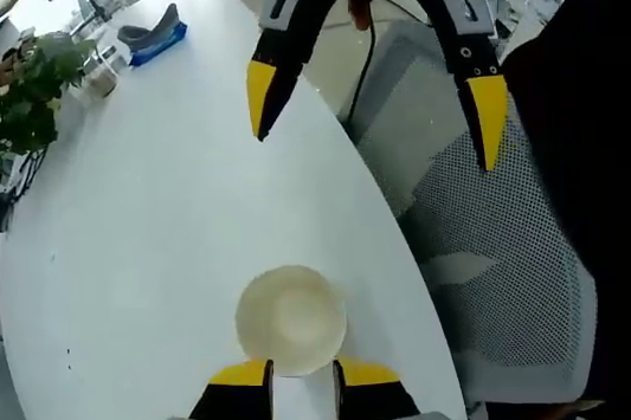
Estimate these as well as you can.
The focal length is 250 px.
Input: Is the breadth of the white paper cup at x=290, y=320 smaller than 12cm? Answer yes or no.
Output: Yes
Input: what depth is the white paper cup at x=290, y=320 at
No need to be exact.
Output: 17cm
